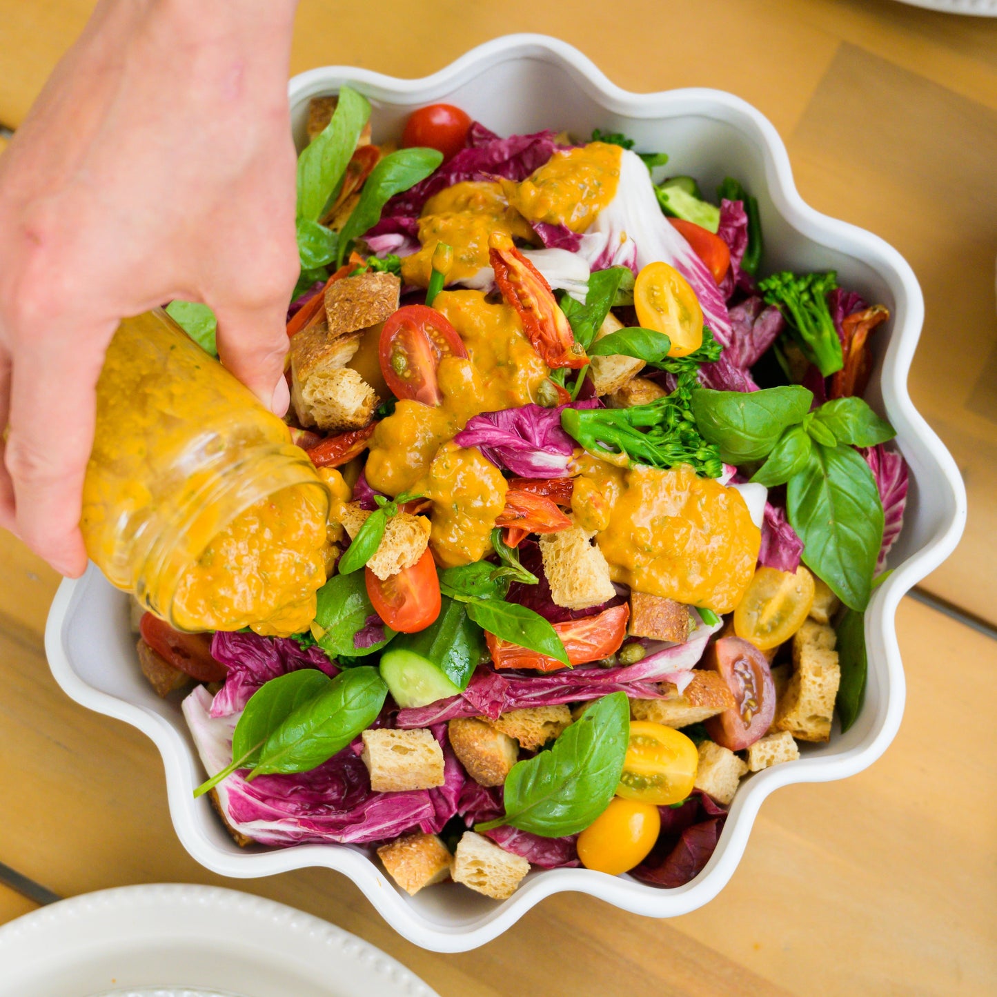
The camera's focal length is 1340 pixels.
When sizing up the green basil sprig at (570, 774) and the red cherry tomato half at (745, 692), the larger one is the green basil sprig.
Of the jar of orange dressing at (201, 492) and the broccolini floret at (649, 432), the more remote from the camera is the broccolini floret.
Side to side, the width of the jar of orange dressing at (201, 492) is about 6.2 cm.
